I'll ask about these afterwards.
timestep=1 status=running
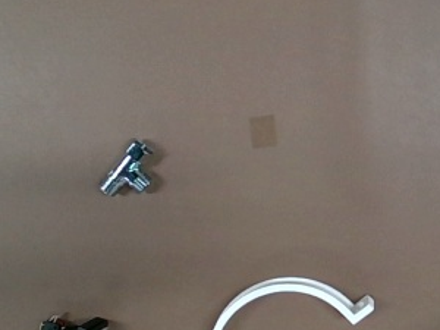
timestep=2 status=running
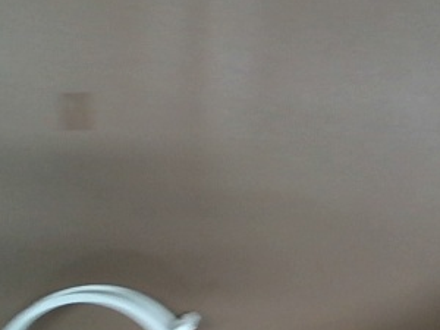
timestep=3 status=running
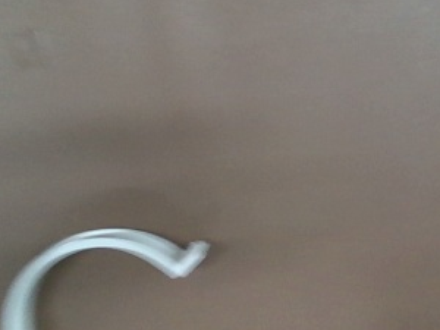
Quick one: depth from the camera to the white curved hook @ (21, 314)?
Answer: 462 millimeters.
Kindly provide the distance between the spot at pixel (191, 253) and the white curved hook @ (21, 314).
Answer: 145 millimeters.
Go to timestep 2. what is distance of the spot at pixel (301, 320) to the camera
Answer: 472 millimeters.
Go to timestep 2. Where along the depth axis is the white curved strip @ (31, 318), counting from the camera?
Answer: 470 millimeters.
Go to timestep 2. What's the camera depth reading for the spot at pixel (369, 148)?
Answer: 458 millimeters.
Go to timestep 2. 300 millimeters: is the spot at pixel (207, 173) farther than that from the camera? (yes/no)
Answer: Yes.
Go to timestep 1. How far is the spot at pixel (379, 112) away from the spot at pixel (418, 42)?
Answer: 74 millimeters.
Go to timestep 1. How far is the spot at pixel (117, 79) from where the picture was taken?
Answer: 551 millimeters.
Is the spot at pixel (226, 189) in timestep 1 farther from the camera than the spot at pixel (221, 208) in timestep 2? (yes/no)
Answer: Yes.
